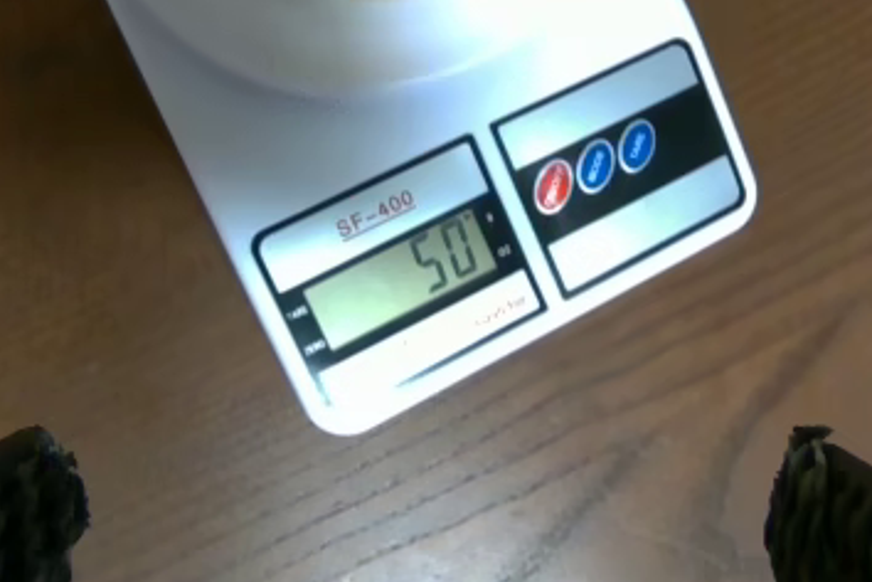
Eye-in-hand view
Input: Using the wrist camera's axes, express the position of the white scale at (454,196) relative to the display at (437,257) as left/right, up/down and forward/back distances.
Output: Right by 0.5 cm, up by 1.7 cm and back by 0.0 cm.
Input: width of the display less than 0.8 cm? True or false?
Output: False.
